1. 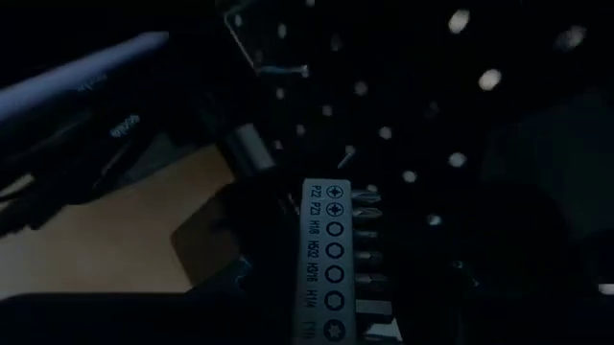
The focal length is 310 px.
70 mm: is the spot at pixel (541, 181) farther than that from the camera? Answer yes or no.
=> Yes.
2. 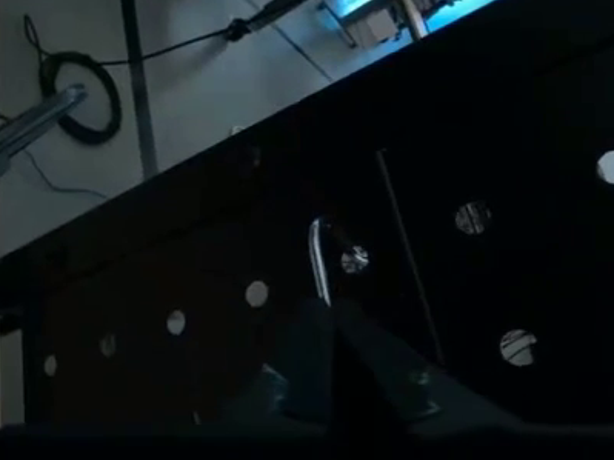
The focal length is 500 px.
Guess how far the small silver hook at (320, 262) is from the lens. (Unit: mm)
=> 141
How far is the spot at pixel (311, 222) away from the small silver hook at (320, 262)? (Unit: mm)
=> 12
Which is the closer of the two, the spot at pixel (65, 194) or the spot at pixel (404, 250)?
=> spot at pixel (404, 250)
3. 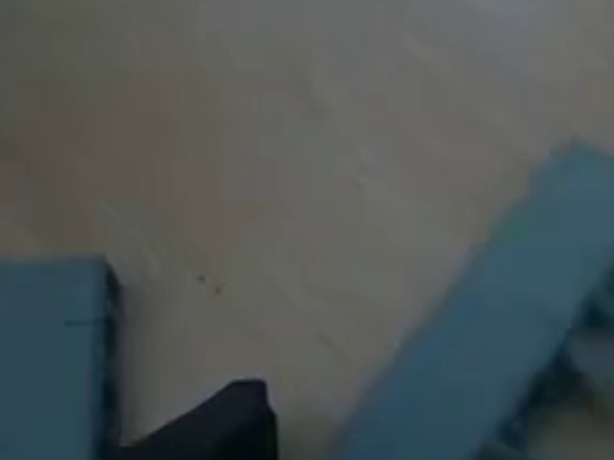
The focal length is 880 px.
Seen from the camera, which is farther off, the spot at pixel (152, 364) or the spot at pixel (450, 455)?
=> spot at pixel (152, 364)
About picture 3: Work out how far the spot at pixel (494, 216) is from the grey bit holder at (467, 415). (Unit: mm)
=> 35
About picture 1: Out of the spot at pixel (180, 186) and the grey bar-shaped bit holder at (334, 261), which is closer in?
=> grey bar-shaped bit holder at (334, 261)
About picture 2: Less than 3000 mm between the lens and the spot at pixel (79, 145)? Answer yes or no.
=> Yes.
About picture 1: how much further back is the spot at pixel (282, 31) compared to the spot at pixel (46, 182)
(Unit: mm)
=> 98
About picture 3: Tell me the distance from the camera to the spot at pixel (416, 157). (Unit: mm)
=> 136
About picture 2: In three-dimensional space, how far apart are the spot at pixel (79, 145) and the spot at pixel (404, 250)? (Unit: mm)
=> 1434
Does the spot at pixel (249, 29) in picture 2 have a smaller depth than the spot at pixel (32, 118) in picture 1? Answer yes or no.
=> No.
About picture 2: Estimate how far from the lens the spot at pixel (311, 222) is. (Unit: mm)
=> 145
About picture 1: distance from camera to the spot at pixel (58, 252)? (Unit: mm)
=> 201
